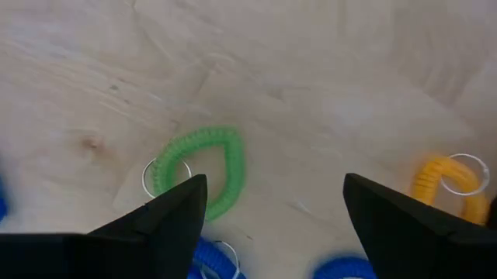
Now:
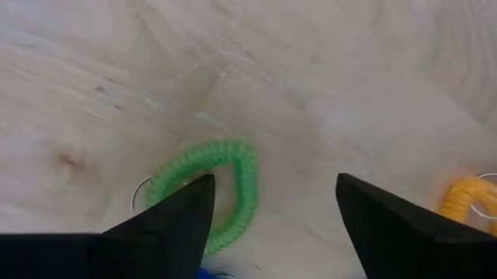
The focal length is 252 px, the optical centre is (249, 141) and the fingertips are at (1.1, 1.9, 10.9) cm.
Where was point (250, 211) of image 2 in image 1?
[238, 186]
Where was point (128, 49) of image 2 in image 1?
[135, 55]
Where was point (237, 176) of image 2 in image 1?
[227, 156]
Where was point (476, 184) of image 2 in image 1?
[444, 164]
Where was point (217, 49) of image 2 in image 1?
[205, 52]
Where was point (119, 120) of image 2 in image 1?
[129, 112]
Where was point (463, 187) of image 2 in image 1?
[433, 166]
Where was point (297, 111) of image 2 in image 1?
[276, 101]
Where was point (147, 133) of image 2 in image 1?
[151, 122]
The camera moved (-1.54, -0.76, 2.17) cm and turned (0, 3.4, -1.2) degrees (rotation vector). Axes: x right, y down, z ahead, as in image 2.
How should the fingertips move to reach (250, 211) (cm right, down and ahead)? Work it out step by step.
Match in image 1: (238, 186)
Lens distortion: small
With the camera's turn undone = (238, 186) rotated by (0, -3.4, 1.2) degrees = (222, 186)
Parallax in x = 222 − 250 = -28 px
Pixels from centre = 222 − 249 = -27 px
Depth = (focal length × move right − pixels from centre × move ahead) / parallax = (252 × (-1.54) − (-27) × 2.17) / (-28) = (-388.08 − (-58.59)) / (-28) = -329.49 / (-28) = 11.8 cm
Right of the camera = (x − centre x) × depth / focal length = (250 − 249) × 11.8 / 252 = 0.0 cm
Down from the camera = (y − centre y) × depth / focal length = (211 − 141) × 11.8 / 252 = 3.3 cm
Offset = (right, down, depth) − fingertips = (0.0, 3.3, 11.8) − (1.1, 1.9, 10.9) = (-1.1, 1.4, 0.9) cm
Would closing now pinch that exact spot? maybe
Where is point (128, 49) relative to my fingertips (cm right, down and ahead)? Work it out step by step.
Match in image 1: (135, 55)
Lens distortion: small
With the camera's turn undone = (135, 55) rotated by (0, -3.4, 1.2) degrees = (118, 50)
Parallax in x = 118 − 128 = -10 px
Pixels from centre = 118 − 249 = -131 px
Depth = (focal length × move right − pixels from centre × move ahead) / parallax = (252 × (-1.54) − (-131) × 2.17) / (-10) = (-388.08 − (-284.27)) / (-10) = -103.81 / (-10) = 10.4 cm
Right of the camera = (x − centre x) × depth / focal length = (128 − 249) × 10.4 / 252 = -5.0 cm
Down from the camera = (y − centre y) × depth / focal length = (49 − 141) × 10.4 / 252 = -3.8 cm
Offset = (right, down, depth) − fingertips = (-5.0, -3.8, 10.4) − (1.1, 1.9, 10.9) = (-6.1, -5.7, -0.5) cm
Would closing now pinch that exact spot? no
